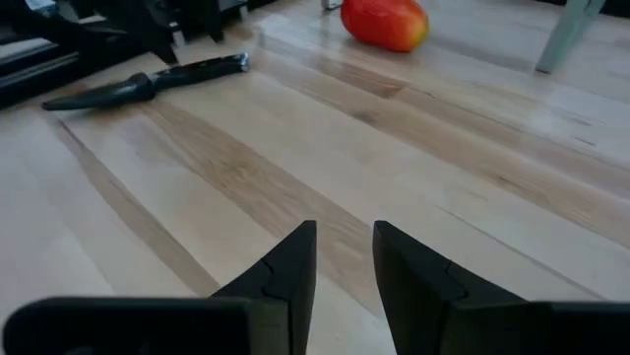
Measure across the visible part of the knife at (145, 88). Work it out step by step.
True span ≈ 2.8 cm
Edge pixels: (143, 73), (148, 100)
Span in pixels = √((148 - 143)² + (100 - 73)²) = 27 px
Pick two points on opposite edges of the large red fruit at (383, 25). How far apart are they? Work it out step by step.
True span ≈ 9.4 cm
Edge pixels: (345, 25), (427, 25)
Span in pixels = 427 - 345 = 82 px
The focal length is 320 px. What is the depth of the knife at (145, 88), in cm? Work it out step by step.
Depth = focal length × true span / span in pixels = 320 × 2.8 / 27 = 33.2 cm
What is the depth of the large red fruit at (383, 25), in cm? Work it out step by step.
Depth = focal length × true span / span in pixels = 320 × 9.4 / 82 = 36.7 cm
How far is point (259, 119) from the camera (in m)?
0.291
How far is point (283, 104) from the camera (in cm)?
30.7
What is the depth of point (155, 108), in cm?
30.8
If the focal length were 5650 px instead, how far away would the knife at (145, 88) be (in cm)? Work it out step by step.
Depth = focal length × true span / span in pixels = 5650 × 2.8 / 27 = 585.9 cm
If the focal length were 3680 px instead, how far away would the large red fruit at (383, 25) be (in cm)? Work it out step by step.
Depth = focal length × true span / span in pixels = 3680 × 9.4 / 82 = 421.9 cm
